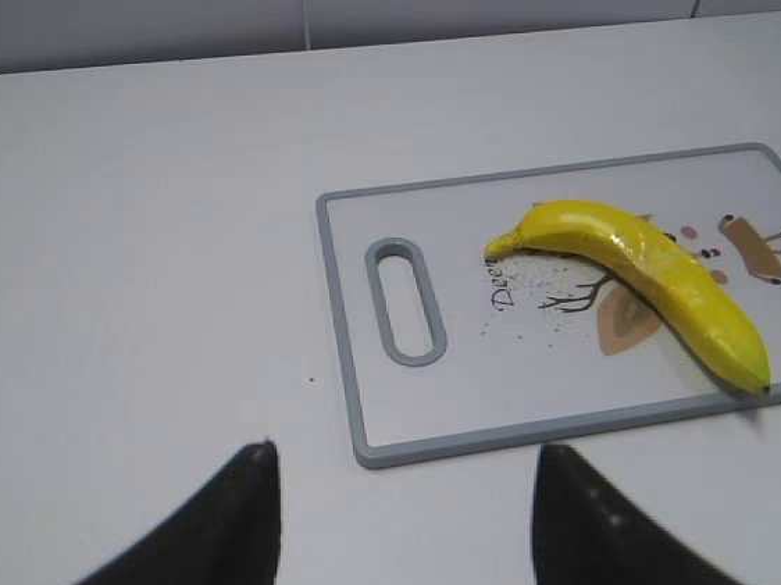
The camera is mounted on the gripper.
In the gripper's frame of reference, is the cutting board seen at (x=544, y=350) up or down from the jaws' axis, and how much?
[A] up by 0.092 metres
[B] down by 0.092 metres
B
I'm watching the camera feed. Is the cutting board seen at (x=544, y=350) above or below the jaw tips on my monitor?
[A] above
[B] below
A
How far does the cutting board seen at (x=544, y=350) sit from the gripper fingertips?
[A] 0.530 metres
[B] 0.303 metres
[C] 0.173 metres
B
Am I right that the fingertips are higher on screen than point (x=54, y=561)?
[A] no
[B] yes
B
